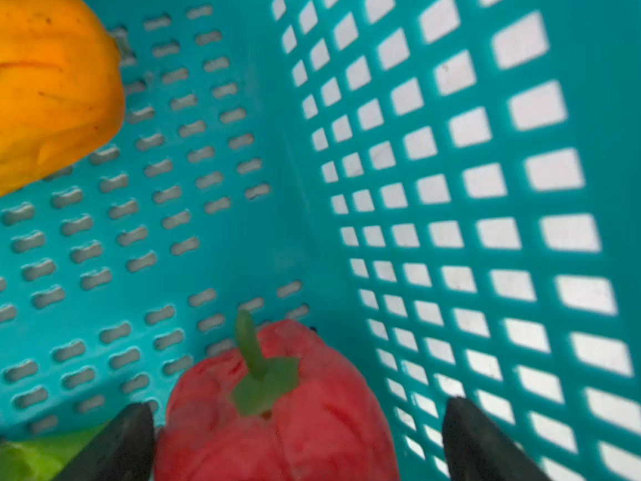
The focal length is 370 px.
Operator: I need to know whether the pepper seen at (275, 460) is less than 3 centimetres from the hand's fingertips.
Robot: Yep
